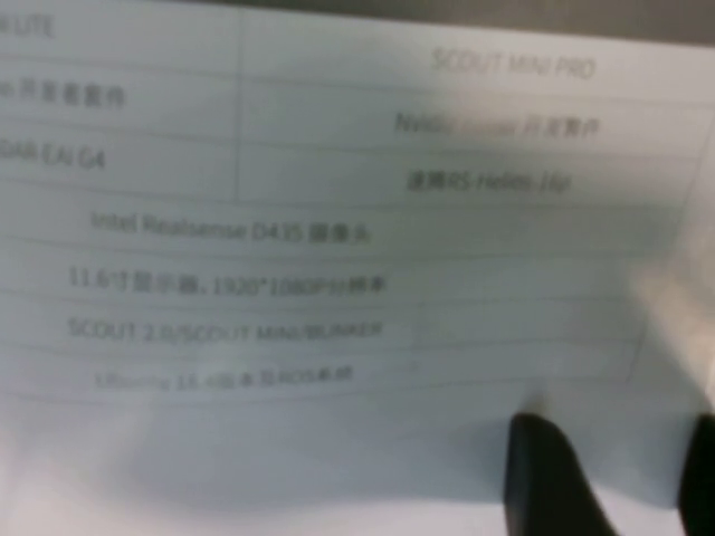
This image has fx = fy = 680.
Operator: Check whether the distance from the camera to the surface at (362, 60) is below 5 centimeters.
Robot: no
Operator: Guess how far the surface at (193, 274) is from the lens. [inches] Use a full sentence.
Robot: From where the picture was taken, the surface at (193, 274) is about 4.2 inches away.
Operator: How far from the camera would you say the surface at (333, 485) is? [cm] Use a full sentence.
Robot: The surface at (333, 485) has a depth from the camera of 12.1 centimeters.
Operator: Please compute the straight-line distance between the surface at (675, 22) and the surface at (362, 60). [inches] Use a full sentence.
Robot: A string stretched from the surface at (675, 22) to the surface at (362, 60) would measure 1.8 inches.
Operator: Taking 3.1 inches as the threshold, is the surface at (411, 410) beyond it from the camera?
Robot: yes
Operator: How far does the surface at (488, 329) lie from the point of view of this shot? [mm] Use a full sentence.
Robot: From where the picture was taken, the surface at (488, 329) is about 112 millimeters away.
